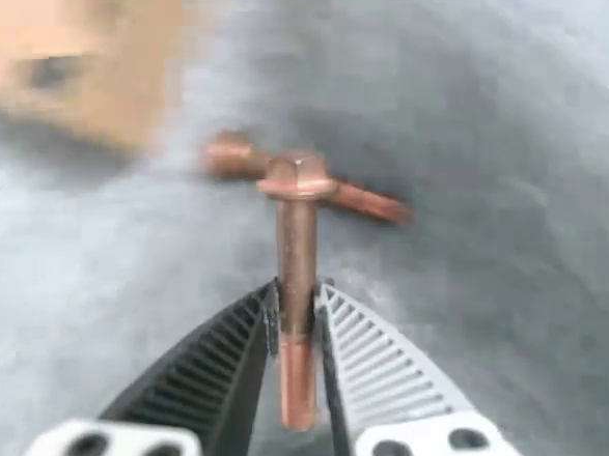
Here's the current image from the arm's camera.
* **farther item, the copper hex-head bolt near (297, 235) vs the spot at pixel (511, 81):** The spot at pixel (511, 81)
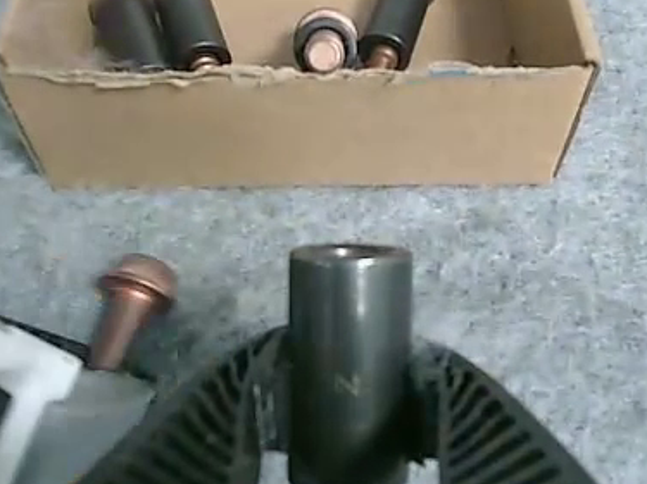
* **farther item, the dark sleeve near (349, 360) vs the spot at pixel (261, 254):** The spot at pixel (261, 254)
